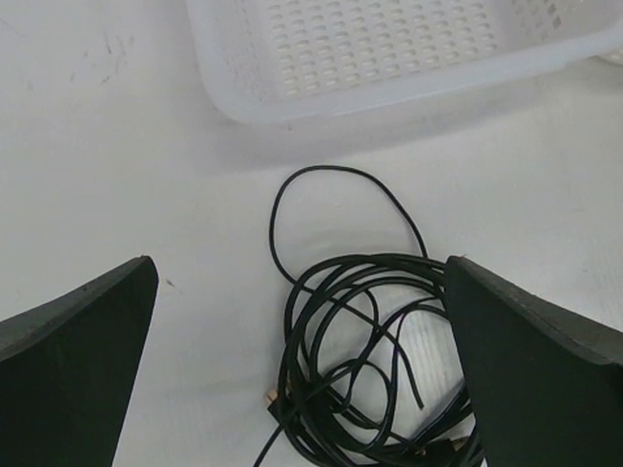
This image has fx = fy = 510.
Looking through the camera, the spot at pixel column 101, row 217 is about 15.1 inches away.
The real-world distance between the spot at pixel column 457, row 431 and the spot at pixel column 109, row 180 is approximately 12.1 inches.
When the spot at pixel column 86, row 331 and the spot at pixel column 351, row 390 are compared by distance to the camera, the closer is the spot at pixel column 86, row 331.
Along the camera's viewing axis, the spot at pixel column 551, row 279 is 14.2 inches out.
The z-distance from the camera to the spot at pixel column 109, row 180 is 15.4 inches.
